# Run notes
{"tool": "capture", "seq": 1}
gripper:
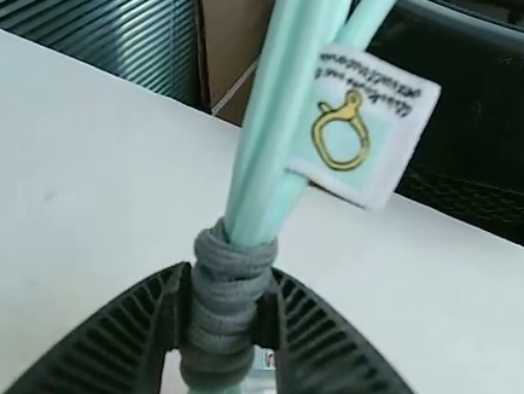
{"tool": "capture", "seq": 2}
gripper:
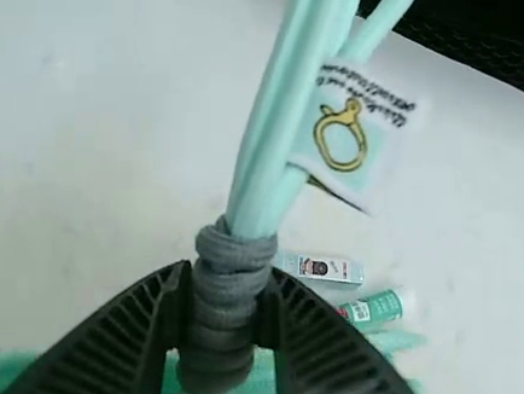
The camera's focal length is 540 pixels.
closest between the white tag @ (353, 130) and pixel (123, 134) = white tag @ (353, 130)
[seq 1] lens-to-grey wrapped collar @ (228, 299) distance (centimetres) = 12.2
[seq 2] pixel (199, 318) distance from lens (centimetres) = 12.7
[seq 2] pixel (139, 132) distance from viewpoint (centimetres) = 43.9
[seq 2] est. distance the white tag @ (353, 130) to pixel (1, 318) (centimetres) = 32.4
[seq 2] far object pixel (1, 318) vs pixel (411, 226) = pixel (411, 226)
